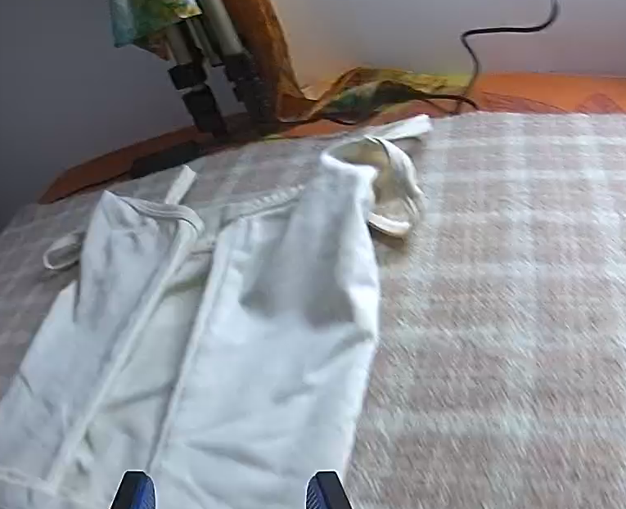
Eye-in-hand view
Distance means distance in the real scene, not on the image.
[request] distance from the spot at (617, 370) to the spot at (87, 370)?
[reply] 10.0 inches
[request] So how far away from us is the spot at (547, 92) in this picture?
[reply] 13.2 inches
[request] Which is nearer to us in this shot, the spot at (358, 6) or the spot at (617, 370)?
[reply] The spot at (617, 370)
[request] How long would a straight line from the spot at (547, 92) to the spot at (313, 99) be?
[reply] 7.2 inches
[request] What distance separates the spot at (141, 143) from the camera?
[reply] 20.2 inches
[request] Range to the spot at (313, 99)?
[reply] 15.7 inches
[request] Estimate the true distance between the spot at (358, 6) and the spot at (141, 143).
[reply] 10.8 inches
